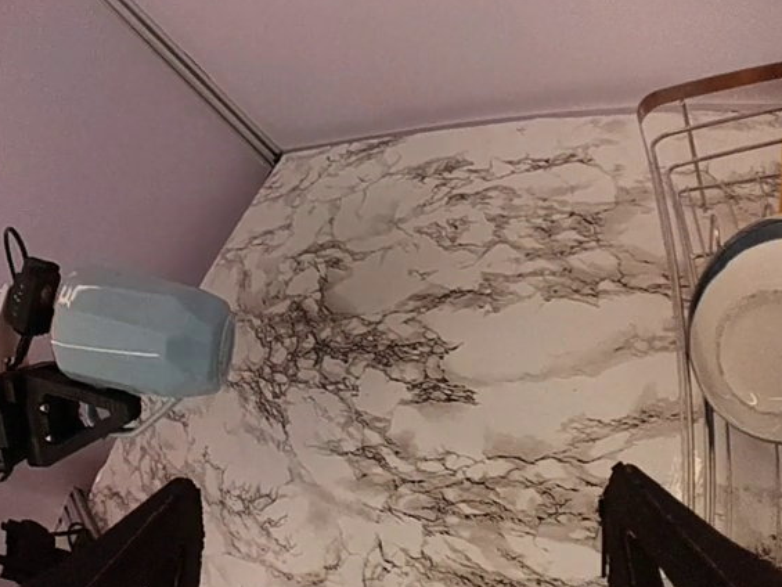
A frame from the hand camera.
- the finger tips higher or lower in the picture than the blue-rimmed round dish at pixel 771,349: lower
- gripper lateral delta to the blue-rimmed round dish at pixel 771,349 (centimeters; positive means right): 16
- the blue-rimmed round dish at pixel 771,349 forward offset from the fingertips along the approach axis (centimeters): 6
